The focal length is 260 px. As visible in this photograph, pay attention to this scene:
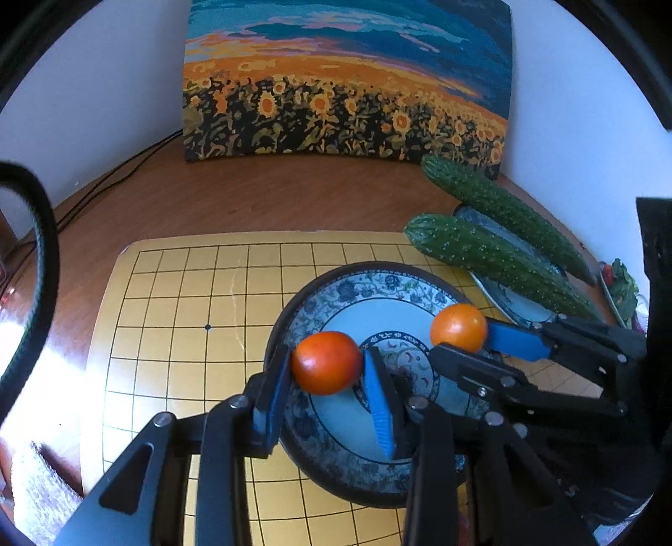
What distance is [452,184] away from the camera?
0.692 ft

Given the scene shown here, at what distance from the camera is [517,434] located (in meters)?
0.05

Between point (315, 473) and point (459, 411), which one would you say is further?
point (459, 411)

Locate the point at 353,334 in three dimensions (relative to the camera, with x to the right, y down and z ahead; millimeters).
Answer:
(16, 28, 149)

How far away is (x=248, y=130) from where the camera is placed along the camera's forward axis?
0.822 ft

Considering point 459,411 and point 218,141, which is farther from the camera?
point 218,141

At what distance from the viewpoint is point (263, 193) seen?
229 mm

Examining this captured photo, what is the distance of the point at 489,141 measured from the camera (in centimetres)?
31.0

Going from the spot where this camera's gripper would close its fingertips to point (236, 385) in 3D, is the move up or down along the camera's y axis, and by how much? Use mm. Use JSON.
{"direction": "down", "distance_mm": 19}

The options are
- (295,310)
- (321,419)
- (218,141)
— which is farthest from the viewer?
(218,141)

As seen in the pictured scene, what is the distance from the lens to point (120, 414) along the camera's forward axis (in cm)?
10.0

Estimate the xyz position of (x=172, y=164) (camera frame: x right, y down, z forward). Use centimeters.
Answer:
(-19.0, -15.1, 25.2)

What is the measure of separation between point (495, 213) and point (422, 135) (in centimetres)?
16.6

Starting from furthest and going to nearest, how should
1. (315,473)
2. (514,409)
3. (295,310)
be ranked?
(295,310) → (315,473) → (514,409)

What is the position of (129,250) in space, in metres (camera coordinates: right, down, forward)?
(-0.162, -0.029, 0.166)

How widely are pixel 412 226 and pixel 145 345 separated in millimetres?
189

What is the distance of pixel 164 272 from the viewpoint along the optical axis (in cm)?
16.0

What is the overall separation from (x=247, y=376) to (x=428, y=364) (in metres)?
0.11

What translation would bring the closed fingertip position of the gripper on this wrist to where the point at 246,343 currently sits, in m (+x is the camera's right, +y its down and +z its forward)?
(-0.045, -0.002, 0.011)

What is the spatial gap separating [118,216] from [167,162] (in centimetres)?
10.5

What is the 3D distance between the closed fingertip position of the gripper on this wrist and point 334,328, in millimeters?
22

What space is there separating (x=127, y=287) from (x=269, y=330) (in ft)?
0.37

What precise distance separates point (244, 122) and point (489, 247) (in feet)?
0.91

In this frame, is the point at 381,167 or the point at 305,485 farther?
the point at 381,167

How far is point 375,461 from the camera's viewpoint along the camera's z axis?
10.7cm

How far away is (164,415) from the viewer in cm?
6.5

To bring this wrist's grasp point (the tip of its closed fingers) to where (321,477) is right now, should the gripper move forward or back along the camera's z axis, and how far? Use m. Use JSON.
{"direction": "back", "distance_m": 0.038}
